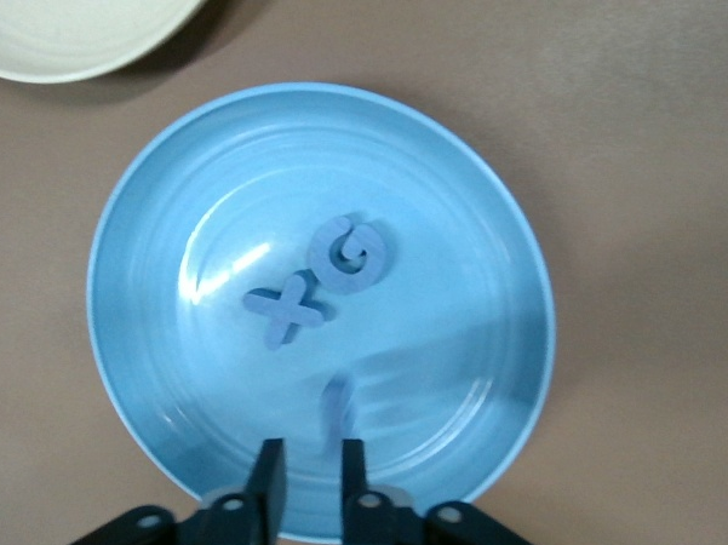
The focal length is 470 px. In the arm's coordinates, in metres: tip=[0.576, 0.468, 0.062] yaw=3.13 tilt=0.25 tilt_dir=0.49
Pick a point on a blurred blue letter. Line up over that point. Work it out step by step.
Blurred blue letter: at (336, 406)
Where the gripper would land: (344, 395)
Error right in the picture ~ -0.004 m
Error up in the picture ~ -0.005 m
Picture right, in the arm's axes = (cos(yaw), sin(yaw)) = (cos(3.13), sin(3.13)) = (-1.000, 0.012)
Picture up, in the arm's axes = (-sin(yaw), cos(yaw)) = (-0.012, -1.000)
Move = error right * picture right + error up * picture up = -0.004 * (-1.000, 0.012) + (-0.005) * (-0.012, -1.000) = (0.004, 0.005) m
New position = tip + move = (0.576, 0.468) + (0.004, 0.005) = (0.580, 0.473) m
Distance to move = sqrt(0.004**2 + 0.005**2) = 0.006 m
Already lined up (within 0.02 m)? 0.006 < 0.02, so yes
